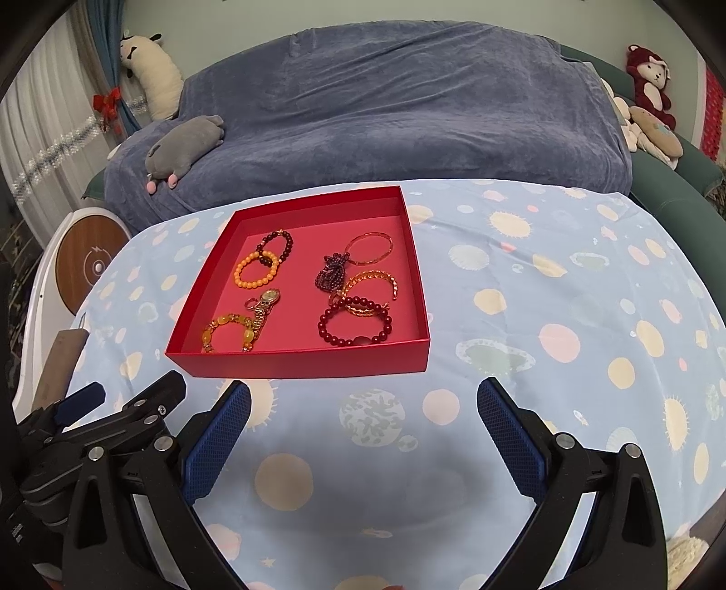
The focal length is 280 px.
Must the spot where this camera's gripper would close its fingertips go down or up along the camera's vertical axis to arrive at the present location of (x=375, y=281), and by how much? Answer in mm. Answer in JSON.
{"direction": "up", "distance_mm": 62}

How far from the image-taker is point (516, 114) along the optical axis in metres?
0.815

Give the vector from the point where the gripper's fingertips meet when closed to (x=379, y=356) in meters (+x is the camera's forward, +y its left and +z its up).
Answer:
(0.078, -0.010, -0.002)

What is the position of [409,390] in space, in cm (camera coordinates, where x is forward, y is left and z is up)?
(22.2, -3.7, -7.0)

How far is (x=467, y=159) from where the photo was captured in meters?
0.759

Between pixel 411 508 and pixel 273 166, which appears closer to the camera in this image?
pixel 411 508

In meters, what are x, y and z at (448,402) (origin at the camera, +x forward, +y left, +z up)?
(0.209, -0.067, -0.077)

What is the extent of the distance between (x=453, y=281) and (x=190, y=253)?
41.8 cm

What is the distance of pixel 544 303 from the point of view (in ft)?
0.834

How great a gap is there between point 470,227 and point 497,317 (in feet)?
0.494

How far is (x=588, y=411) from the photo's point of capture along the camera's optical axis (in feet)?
0.572

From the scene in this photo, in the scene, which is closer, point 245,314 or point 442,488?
point 442,488

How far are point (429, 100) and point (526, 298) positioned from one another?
103.0 cm

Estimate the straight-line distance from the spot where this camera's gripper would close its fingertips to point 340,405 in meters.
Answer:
0.104

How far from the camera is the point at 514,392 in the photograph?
7.93 inches

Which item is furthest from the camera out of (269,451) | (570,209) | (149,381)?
(570,209)

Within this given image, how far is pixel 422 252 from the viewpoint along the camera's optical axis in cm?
32.8

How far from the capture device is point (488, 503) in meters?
0.149

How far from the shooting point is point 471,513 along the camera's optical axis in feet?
0.485

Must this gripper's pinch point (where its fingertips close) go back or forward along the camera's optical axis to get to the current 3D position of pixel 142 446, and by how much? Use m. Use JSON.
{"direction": "back", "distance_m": 0.056}

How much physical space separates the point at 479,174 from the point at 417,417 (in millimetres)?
830

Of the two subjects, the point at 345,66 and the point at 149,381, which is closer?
the point at 149,381

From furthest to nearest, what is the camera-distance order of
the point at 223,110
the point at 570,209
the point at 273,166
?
the point at 223,110 > the point at 273,166 > the point at 570,209

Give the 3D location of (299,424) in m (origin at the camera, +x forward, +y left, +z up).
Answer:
(0.214, 0.054, -0.098)

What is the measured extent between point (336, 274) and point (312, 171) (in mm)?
655

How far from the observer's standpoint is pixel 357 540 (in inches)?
5.83

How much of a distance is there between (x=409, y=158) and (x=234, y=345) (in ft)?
2.499
